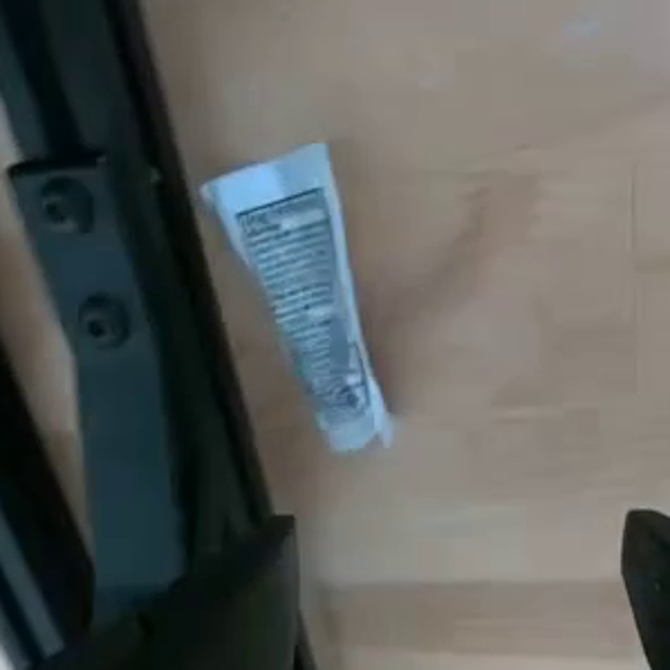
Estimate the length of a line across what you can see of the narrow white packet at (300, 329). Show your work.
Actual size ≈ 6.0 cm
Edges: (262, 162), (327, 444)
Size in pixels = √((327 − 262)² + (444 − 162)²) = 289 px
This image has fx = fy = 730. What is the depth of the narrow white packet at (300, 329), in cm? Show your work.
Distance = focal length × actual size ÷ size in pixels = 730 × 6.0 ÷ 289 = 15.2 cm
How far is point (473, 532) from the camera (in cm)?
16.4
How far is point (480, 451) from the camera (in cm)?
15.4
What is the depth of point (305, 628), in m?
0.188
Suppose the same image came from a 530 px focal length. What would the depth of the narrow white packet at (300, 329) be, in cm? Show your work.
Distance = focal length × actual size ÷ size in pixels = 530 × 6.0 ÷ 289 = 11.0 cm
